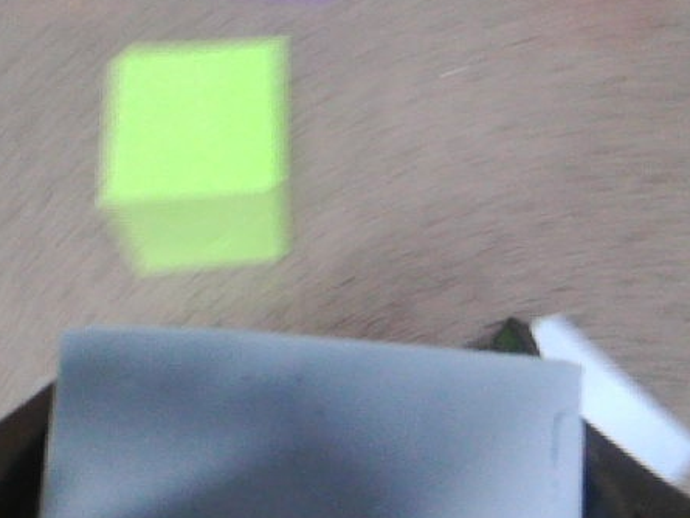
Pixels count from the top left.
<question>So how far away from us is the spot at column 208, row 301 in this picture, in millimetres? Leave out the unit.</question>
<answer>308</answer>
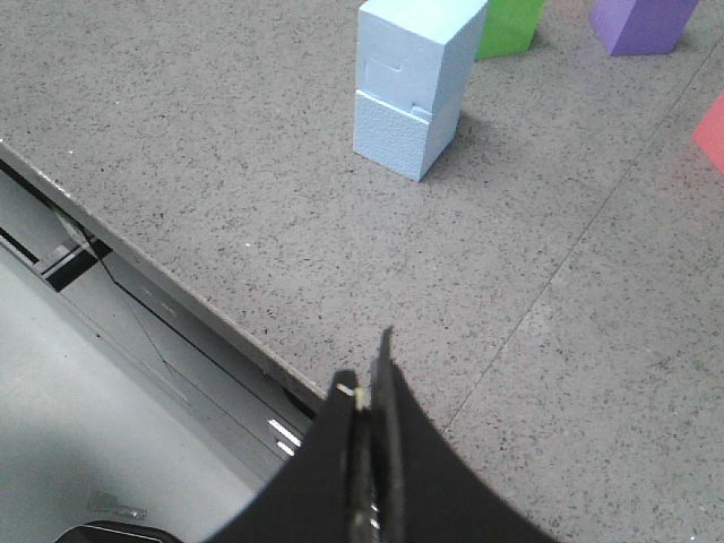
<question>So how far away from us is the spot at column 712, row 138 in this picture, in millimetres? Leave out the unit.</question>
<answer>445</answer>
